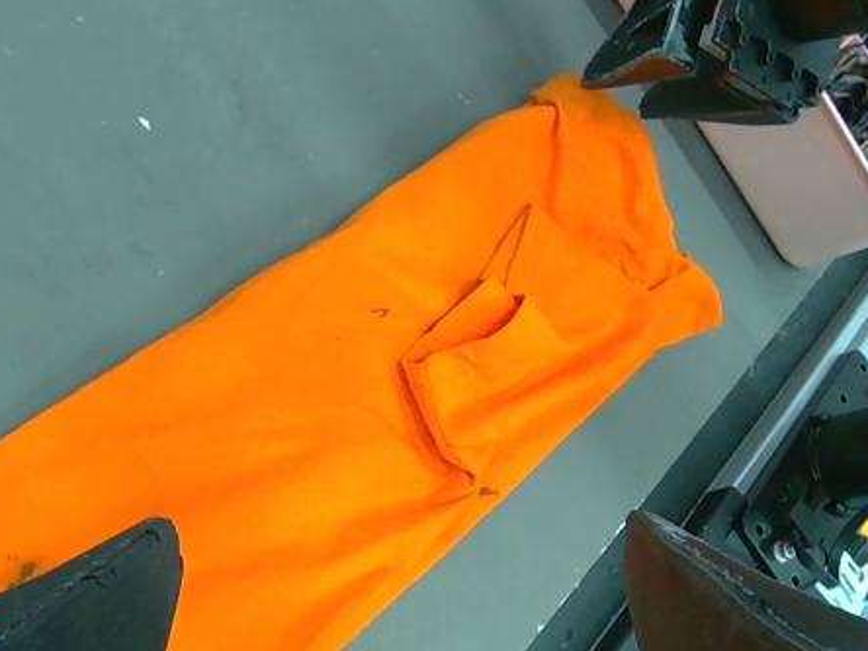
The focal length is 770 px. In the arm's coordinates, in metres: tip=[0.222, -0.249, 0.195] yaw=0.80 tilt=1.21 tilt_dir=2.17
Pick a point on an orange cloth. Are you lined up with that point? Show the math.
Orange cloth: pixel (329, 425)
Going straight down, the gripper lands at: (199, 596)
Offset right in the image ≈ 0.049 m
Offset up in the image ≈ 0.074 m
Image right, in the arm's axes = (cos(yaw), sin(yaw)) = (cos(0.80), sin(0.80)) = (0.697, 0.717)
Image up, in the arm's axes = (-sin(yaw), cos(yaw)) = (-0.717, 0.697)
Move = offset right × image right + offset up × image up = 0.049 × (0.697, 0.717) + 0.074 × (-0.717, 0.697) = (-0.019, 0.087) m
Goal = tip + move = (0.222, -0.249) + (-0.019, 0.087) = (0.203, -0.162) m
Distance to move = √((-0.019)² + 0.087²) = 0.089 m
Lined up (within 0.02 m)? 0.089 ≥ 0.02, so no
